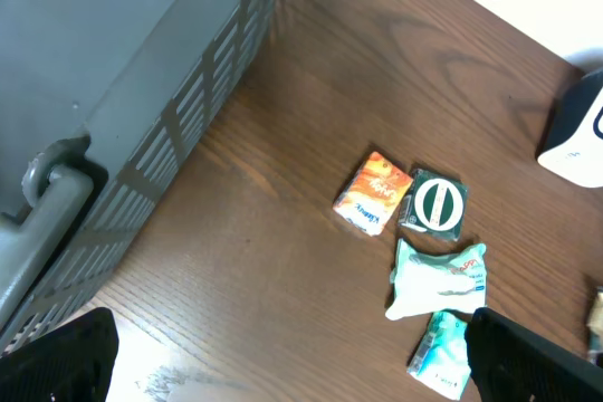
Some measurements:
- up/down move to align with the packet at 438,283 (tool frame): Down 163 mm
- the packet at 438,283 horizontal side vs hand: Right
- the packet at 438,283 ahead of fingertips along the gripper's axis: 222 mm
